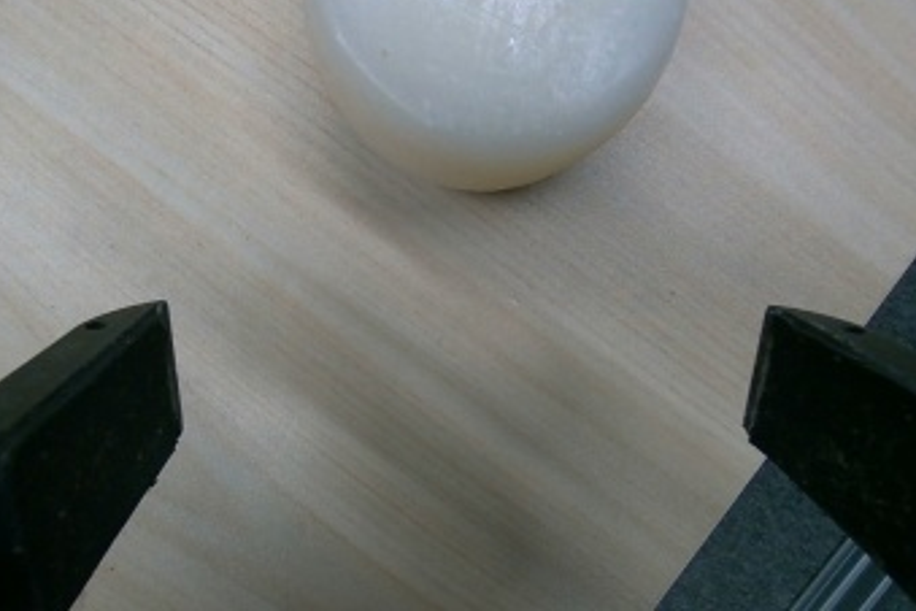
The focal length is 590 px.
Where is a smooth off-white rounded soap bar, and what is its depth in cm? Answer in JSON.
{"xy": [493, 60], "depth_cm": 9.2}
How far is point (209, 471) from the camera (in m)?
0.134
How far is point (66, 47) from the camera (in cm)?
12.9
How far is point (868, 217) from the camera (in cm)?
13.1
